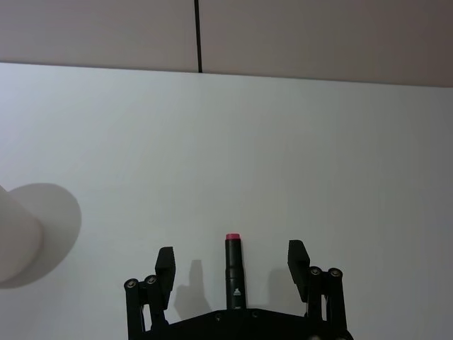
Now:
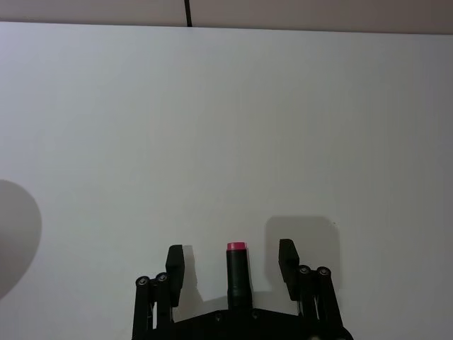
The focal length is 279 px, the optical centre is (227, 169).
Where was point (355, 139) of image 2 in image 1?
[328, 165]
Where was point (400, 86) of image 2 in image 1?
[364, 125]
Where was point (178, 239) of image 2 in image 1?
[182, 242]
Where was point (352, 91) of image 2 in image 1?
[325, 127]
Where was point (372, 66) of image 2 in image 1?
[341, 108]
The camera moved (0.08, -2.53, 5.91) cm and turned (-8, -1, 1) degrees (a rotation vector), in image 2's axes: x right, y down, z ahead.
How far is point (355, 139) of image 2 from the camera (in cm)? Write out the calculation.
In image 1: (328, 165)
Lens distortion: small
Corrected for the turn = (328, 165) rotated by (8, 1, -1) degrees = (334, 124)
Shift in x = 334 − 355 = -21 px
Pixels from centre = 334 − 227 = 107 px
Depth = (focal length × move right − pixels from centre × move ahead) ÷ shift = (279 × 0.08 − 107 × 5.91) ÷ (-21) = (22.32 − 632.37) ÷ (-21) = -610.05 ÷ (-21) = 29.0 cm
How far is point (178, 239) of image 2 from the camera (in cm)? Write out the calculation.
In image 1: (182, 242)
Lens distortion: small
Corrected for the turn = (182, 242) rotated by (8, 1, -1) degrees = (189, 202)
Shift in y = 202 − 239 = -37 px
Pixels from centre = 202 − 169 = 33 px
Depth = (focal length × move down − pixels from centre × move ahead) ÷ shift = (279 × (-2.53) − 33 × 5.91) ÷ (-37) = (-705.87 − 195.03) ÷ (-37) = -900.9 ÷ (-37) = 24.3 cm
